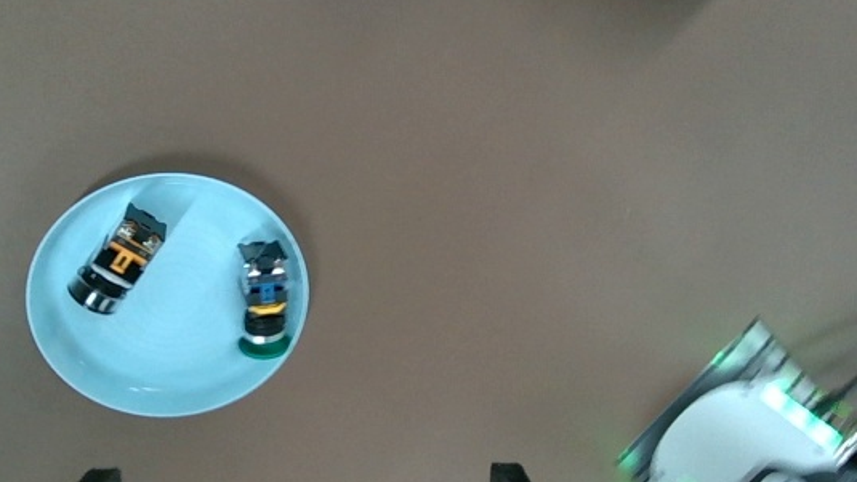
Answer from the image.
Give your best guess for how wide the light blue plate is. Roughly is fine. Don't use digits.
one hundred eighty-seven millimetres
